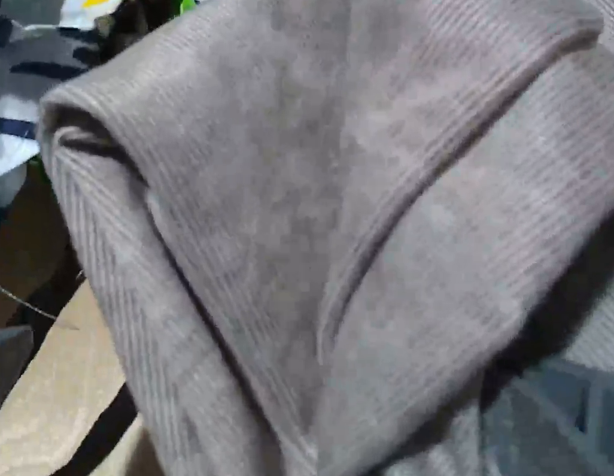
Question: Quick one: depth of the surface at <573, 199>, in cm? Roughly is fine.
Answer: Approximately 8 cm

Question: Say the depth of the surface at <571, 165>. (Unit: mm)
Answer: Approximately 81 mm

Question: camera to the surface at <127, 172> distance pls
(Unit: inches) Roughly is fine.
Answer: Approximately 4 in

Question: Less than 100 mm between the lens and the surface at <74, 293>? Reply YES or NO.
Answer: NO

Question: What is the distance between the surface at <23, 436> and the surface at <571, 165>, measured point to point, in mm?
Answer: Approximately 159 mm

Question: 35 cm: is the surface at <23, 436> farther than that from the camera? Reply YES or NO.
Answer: NO

